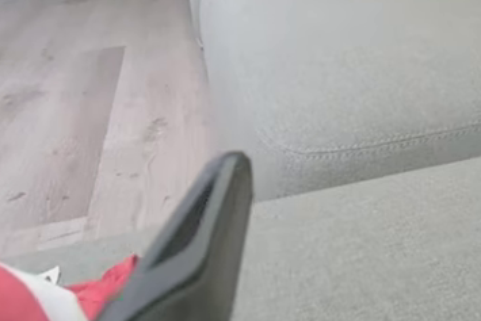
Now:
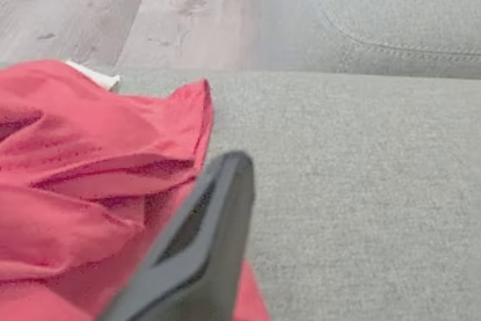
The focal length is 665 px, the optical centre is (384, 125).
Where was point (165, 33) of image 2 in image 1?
[133, 164]
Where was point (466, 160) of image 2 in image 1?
[390, 277]
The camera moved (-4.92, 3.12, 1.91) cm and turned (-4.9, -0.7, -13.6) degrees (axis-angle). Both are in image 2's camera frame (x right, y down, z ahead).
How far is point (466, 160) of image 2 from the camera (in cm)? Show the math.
In image 1: (390, 277)
Lens distortion: small
With the camera's turn undone = (390, 277) rotated by (4.9, 0.7, 13.6) degrees = (369, 217)
Parallax in x = 369 - 466 = -97 px
Pixels from centre = 369 - 384 = -15 px
Depth = (focal length * move right - pixels from centre * move ahead) / parallax = (665 * (-4.92) - (-15) * 1.91) / (-97) = (-3271.8 - (-28.65)) / (-97) = -3243.15 / (-97) = 33.4 cm
